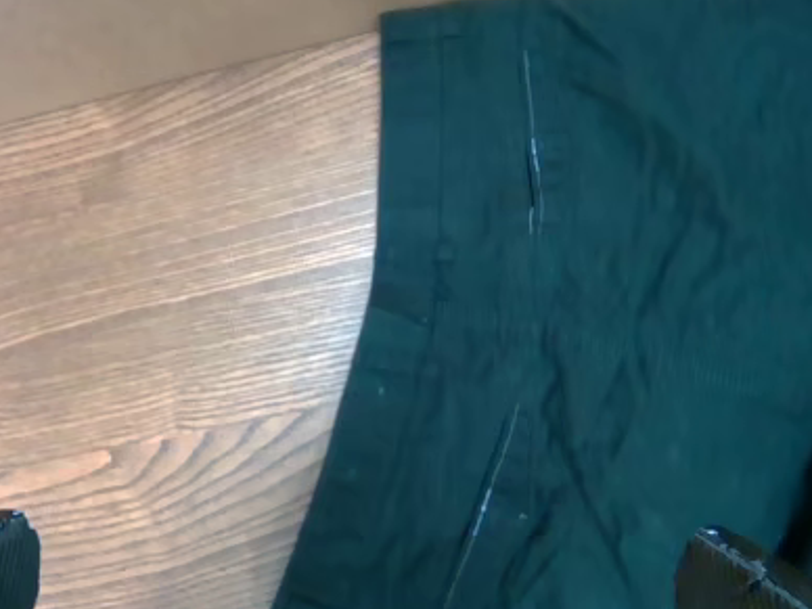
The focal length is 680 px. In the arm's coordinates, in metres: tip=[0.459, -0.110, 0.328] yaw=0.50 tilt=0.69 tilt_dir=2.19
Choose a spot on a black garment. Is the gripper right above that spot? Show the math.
Black garment: at (697, 333)
Spot straight below the gripper: (411, 489)
Error right in the image ≈ 0.175 m
Error up in the image ≈ 0.093 m
Image right, in the arm's axes = (cos(yaw), sin(yaw)) = (cos(0.50), sin(0.50)) = (0.878, 0.479)
Image up, in the arm's axes = (-sin(yaw), cos(yaw)) = (-0.479, 0.878)
Move = error right * image right + error up * image up = 0.175 * (0.878, 0.479) + 0.093 * (-0.479, 0.878) = (0.109, 0.165) m
Goal = tip + move = (0.459, -0.110) + (0.109, 0.165) = (0.568, 0.055) m
Length of the move = sqrt(0.109^2 + 0.165^2) = 0.198 m
Lined up (within 0.02 m)? 0.198 >= 0.02, so no
